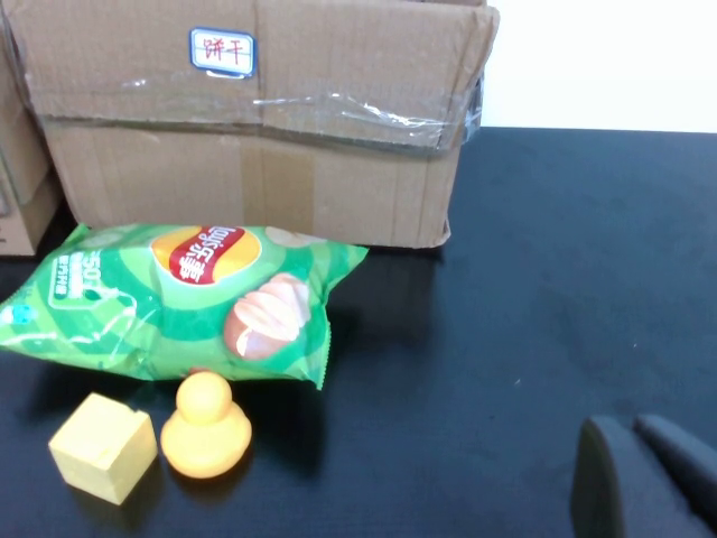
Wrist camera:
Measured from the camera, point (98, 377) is 41.9 cm away.
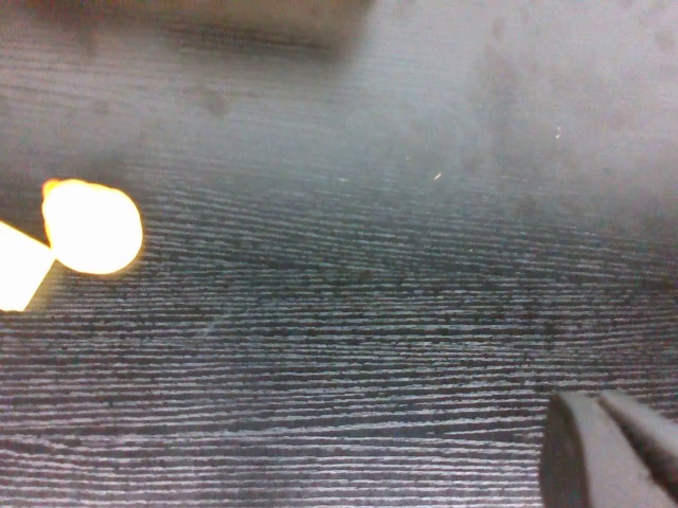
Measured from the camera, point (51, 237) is 33.0 cm away.
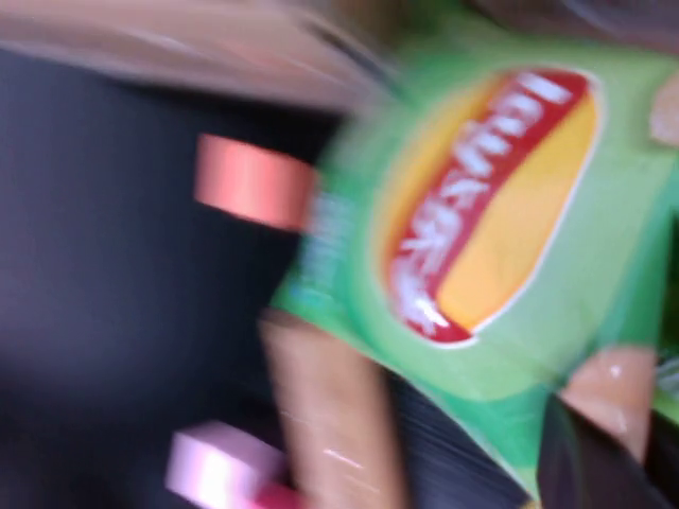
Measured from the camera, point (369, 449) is 34.5 cm away.
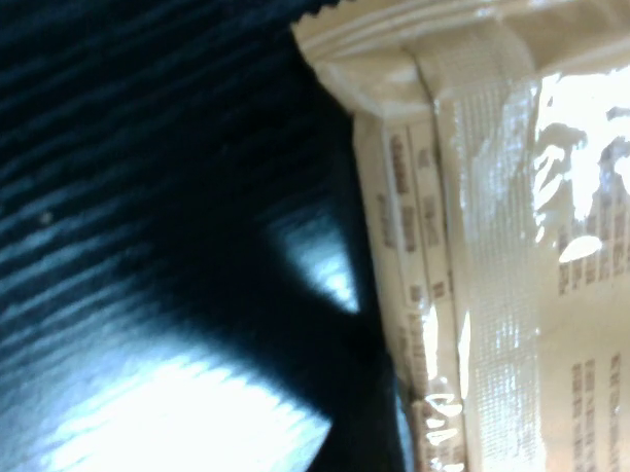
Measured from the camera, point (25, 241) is 10.1 cm away.
